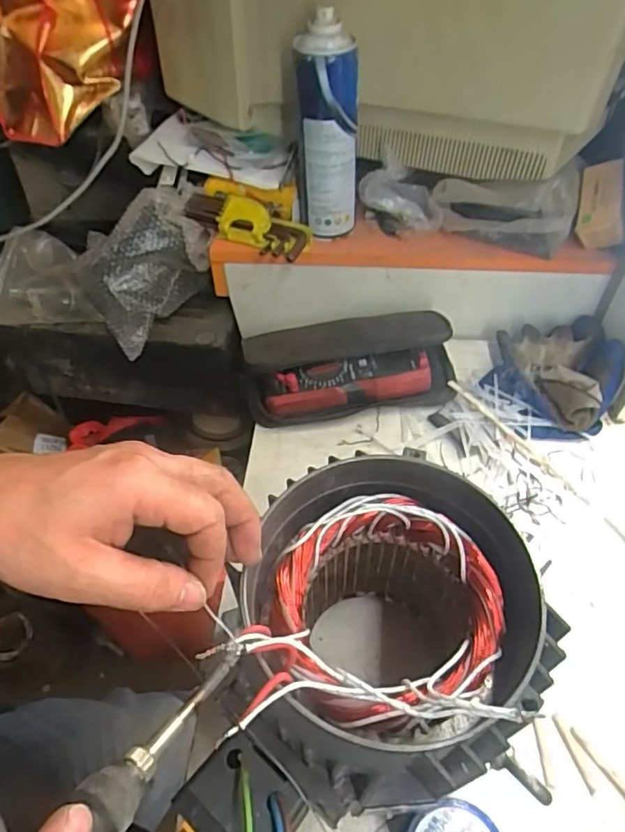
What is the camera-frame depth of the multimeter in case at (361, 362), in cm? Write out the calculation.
Edges: (246, 382), (447, 353)
Physical size parallel to the image plane ≈ 23.4 cm
Size in pixels = √((447 - 246)² + (382 - 353)²) = 203 px
Focal length ≈ 560 px
Depth = focal length × physical size / size in pixels = 560 × 23.4 / 203 = 64.6 cm
